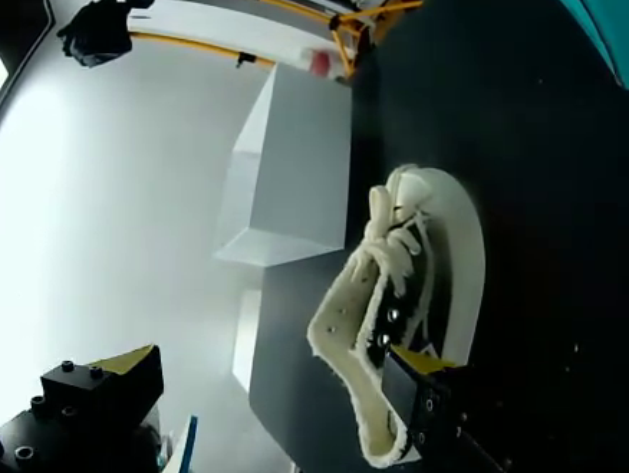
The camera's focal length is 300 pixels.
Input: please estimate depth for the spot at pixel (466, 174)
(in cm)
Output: Approx. 25.2 cm
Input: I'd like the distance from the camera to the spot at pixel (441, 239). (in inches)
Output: Approx. 8.4 in
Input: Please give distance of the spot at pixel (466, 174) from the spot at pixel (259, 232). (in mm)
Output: Approx. 262 mm
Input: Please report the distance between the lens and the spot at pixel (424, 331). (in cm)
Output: Approx. 19.8 cm
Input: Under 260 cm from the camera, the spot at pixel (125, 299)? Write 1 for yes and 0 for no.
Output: 1
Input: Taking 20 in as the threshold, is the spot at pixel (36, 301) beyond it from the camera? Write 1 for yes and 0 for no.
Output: 1
